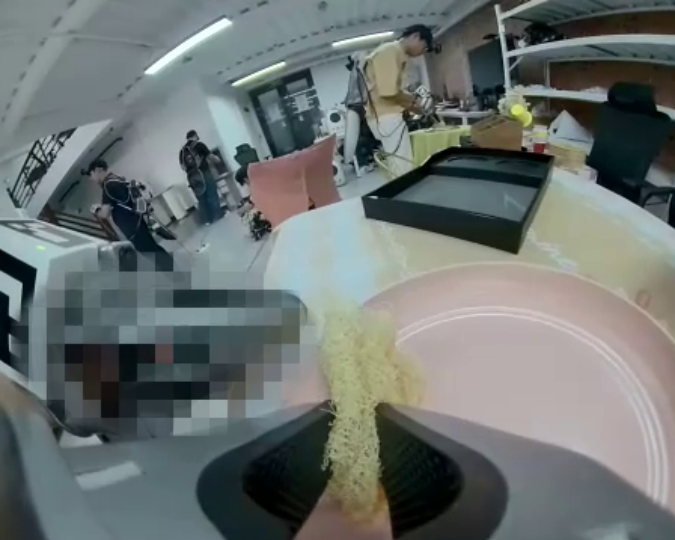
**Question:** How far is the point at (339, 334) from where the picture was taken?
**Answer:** 13.0 cm

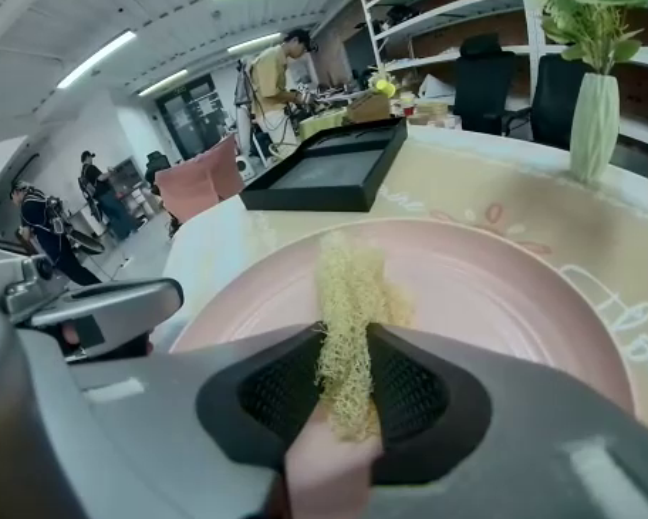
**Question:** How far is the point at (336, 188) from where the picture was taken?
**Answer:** 23.4 cm

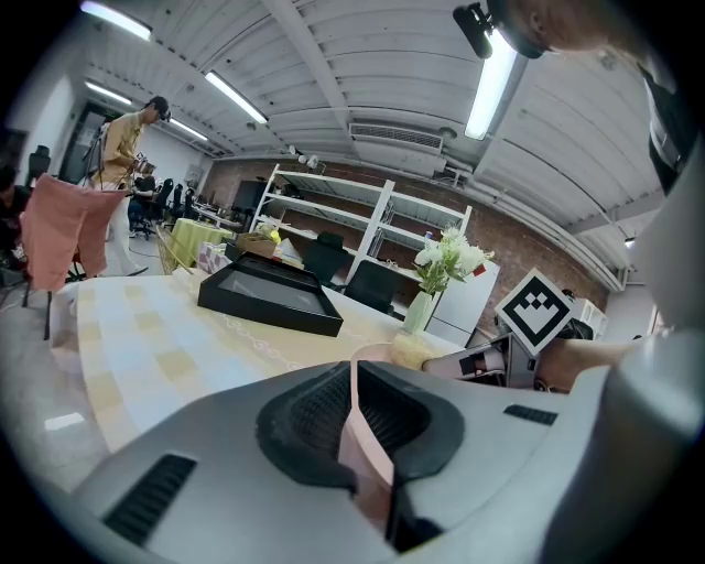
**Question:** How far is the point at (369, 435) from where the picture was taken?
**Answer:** 10.9 cm

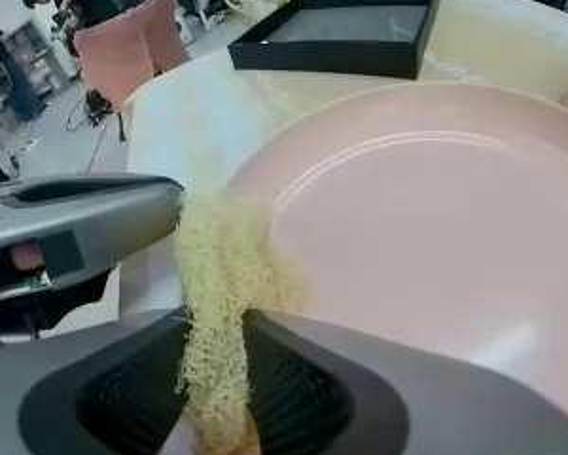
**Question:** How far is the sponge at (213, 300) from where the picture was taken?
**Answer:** 11.2 cm

